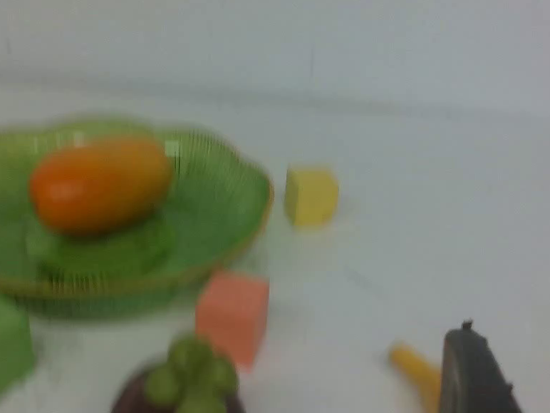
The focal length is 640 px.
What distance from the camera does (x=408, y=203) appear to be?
22.65 inches

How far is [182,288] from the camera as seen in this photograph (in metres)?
0.40

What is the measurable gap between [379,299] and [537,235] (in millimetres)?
182

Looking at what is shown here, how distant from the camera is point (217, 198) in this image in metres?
0.52

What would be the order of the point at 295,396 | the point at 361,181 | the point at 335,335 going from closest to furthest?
the point at 295,396 < the point at 335,335 < the point at 361,181

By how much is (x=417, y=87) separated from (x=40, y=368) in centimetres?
58.2

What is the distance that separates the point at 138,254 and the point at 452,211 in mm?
277

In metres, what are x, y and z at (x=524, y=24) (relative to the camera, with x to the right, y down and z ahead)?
(0.293, -0.213, 0.764)

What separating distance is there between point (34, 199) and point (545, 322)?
1.178 ft

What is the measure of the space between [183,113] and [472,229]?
0.35 m

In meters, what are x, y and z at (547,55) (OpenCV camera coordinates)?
(0.329, -0.182, 0.784)

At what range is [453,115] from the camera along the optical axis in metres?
0.80

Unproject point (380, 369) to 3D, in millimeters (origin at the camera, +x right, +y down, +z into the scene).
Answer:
(63, 98, 385)

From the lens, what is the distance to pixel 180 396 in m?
0.27

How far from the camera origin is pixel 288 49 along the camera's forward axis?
0.77 m

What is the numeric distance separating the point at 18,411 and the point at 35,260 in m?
0.14

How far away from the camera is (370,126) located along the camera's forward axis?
74.3 centimetres

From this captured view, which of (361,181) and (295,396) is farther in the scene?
(361,181)

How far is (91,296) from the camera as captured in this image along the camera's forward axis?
371 millimetres

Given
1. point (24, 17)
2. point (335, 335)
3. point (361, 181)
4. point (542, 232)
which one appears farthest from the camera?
point (24, 17)

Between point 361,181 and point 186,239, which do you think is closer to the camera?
point 186,239

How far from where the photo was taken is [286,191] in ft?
1.78

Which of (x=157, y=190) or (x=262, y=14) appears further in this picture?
(x=262, y=14)
